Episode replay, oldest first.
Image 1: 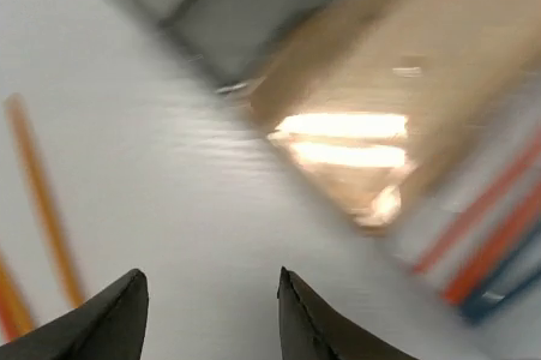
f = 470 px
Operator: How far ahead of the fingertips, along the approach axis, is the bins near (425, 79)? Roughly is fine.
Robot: 12 cm.
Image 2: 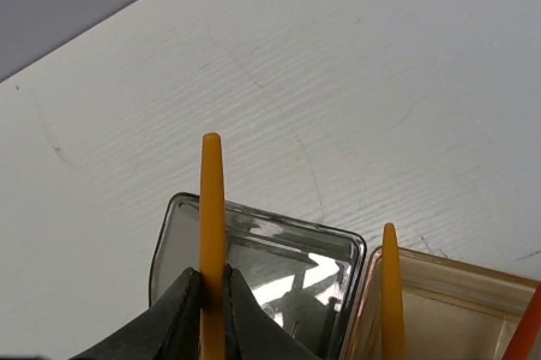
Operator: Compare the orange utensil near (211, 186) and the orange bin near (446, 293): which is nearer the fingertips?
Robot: The orange utensil.
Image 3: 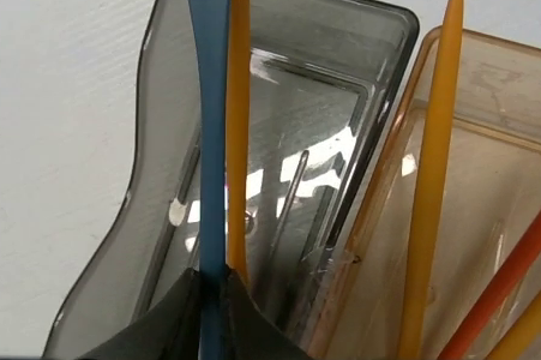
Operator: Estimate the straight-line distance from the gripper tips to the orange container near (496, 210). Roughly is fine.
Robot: 12 cm.
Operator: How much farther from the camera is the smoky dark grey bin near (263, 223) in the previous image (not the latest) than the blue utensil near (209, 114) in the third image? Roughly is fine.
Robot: 4 cm.
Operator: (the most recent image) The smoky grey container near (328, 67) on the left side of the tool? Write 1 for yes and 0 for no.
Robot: 0
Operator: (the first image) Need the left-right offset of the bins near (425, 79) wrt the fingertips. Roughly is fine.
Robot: Right 10 cm.
